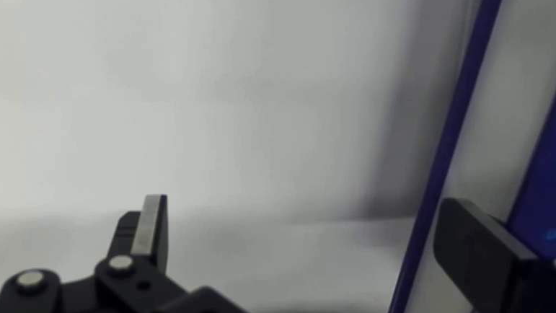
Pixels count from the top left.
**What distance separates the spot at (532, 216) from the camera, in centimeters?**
Estimated at 17.8 centimeters.

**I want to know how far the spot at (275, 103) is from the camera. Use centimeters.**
About 19.2 centimeters from the camera.

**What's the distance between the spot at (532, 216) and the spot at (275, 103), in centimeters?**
Close to 9.4 centimeters.

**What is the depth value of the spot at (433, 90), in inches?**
8.6 inches.

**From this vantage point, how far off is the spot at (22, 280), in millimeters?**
Around 99 millimeters.

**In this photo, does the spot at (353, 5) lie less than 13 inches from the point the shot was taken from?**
yes

